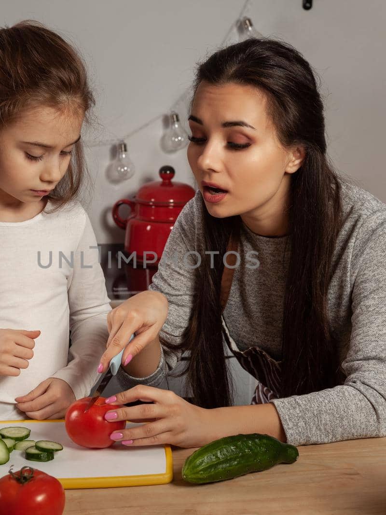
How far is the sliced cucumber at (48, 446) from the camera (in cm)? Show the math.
Edge pixels: (34, 443), (62, 449)
Physical size ≈ 4.0 cm
Apparent size = sqrt((62 - 34)^2 + (449 - 443)^2) = 29 px
Focal length ≈ 740 px
Depth = focal length * physical size / apparent size = 740 * 4.0 / 29 = 102.1 cm
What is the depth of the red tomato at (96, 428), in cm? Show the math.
Edge pixels: (64, 423), (125, 423)
Physical size ≈ 8.5 cm
Apparent size = 125 - 64 = 61 px
Depth = focal length * physical size / apparent size = 740 * 8.5 / 61 = 103.1 cm
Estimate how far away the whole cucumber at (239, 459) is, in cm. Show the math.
Edge pixels: (182, 476), (295, 447)
Physical size ≈ 15.4 cm
Apparent size = sqrt((295 - 182)^2 + (476 - 447)^2) = 117 px
Depth = focal length * physical size / apparent size = 740 * 15.4 / 117 = 97.4 cm
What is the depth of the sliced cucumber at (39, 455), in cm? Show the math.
Edge pixels: (24, 452), (54, 456)
Physical size ≈ 4.1 cm
Apparent size = sqrt((54 - 24)^2 + (456 - 452)^2) = 30 px
Depth = focal length * physical size / apparent size = 740 * 4.1 / 30 = 101.1 cm
